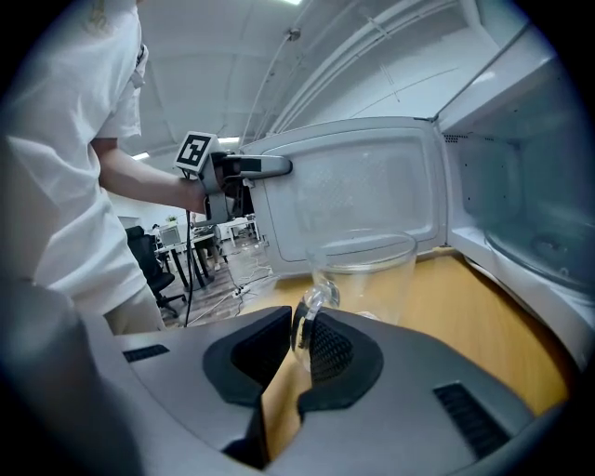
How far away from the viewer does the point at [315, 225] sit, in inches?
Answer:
9.2 in
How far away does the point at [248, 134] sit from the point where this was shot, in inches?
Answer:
134.2 in
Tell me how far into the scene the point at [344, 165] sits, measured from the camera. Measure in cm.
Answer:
20.0 cm
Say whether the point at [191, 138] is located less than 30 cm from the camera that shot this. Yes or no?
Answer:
Yes
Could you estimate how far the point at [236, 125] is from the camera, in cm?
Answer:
294.8 cm
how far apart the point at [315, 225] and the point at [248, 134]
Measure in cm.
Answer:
446.1 cm
